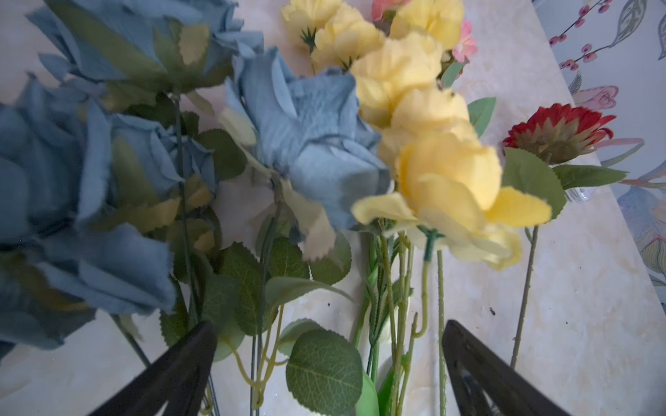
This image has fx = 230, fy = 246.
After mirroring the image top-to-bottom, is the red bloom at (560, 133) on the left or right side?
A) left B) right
B

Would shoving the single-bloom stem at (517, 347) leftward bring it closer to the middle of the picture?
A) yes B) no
A

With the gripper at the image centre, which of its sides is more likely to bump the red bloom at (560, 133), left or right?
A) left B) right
B

